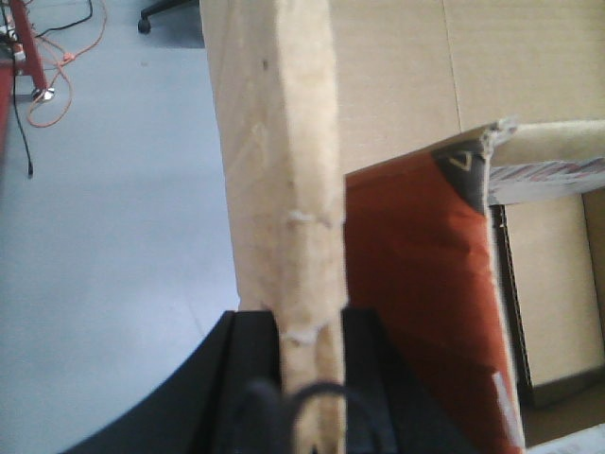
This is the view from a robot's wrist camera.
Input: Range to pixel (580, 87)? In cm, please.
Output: Estimated at 33.0 centimeters.
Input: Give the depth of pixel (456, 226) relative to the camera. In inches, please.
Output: Roughly 5.4 inches.
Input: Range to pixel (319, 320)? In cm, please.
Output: 8.5 centimeters.
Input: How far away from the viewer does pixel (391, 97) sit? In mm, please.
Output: 293 millimeters from the camera.
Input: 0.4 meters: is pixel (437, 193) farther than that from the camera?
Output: No
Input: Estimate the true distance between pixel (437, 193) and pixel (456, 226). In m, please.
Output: approx 0.012 meters
